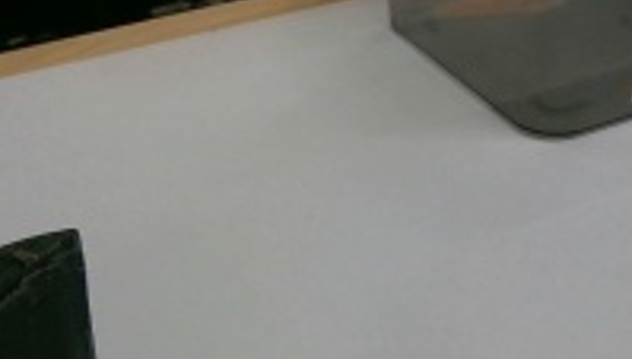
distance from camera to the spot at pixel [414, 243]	25.1 cm
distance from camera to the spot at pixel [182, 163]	31.6 cm
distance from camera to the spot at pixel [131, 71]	40.4 cm
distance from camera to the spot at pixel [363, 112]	33.2 cm
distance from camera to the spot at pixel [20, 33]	176.0 cm
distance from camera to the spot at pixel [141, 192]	30.1 cm
